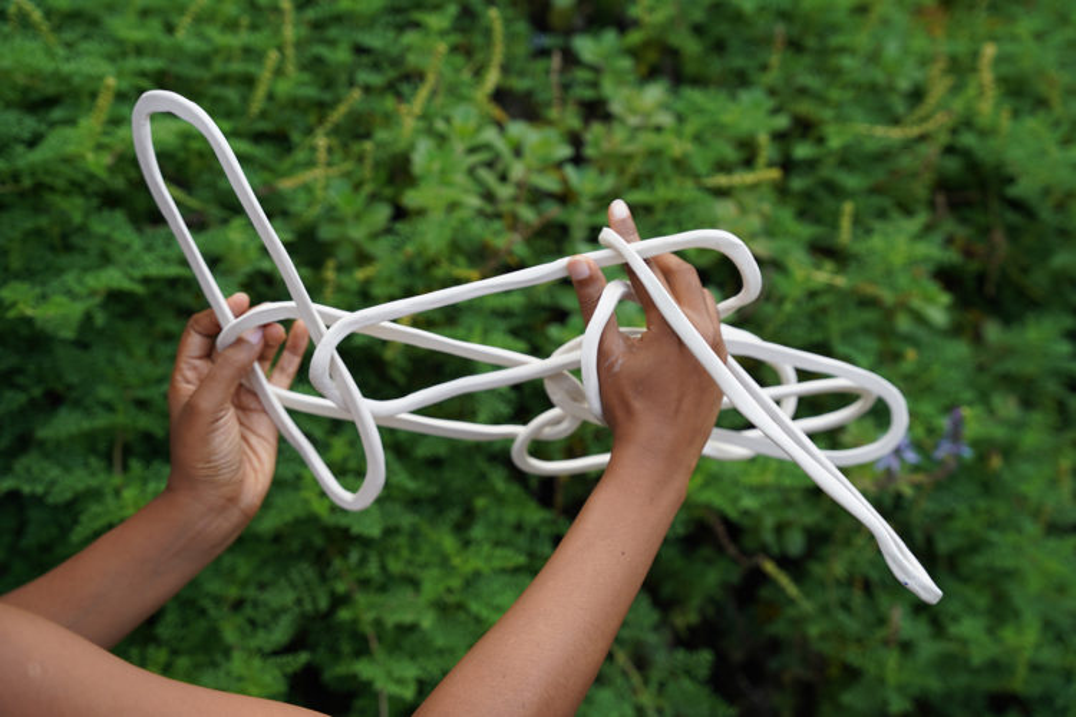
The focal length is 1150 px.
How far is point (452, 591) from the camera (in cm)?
98.6
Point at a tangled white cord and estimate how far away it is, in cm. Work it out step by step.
Position in the image: (528, 366)
Opposite edges: (190, 263), (890, 446)
Apparent size = √((890 − 190)² + (446 − 263)²) = 724 px
True size ≈ 45.0 cm
Distance from the camera = focal length × true size ÷ apparent size = 1150 × 45.0 ÷ 724 = 71.5 cm
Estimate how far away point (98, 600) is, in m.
0.750
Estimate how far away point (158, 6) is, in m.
1.057
